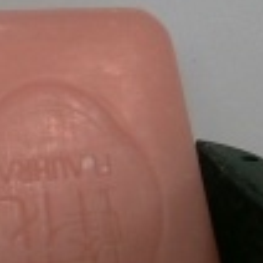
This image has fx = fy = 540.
- the pink soap bar at (58, 227) observed depth: 0.075 m
- line length the pink soap bar at (58, 227) to the surface at (140, 239): 0.012 m
- range to the surface at (1, 50): 0.082 m
- the surface at (209, 207) observed depth: 0.093 m
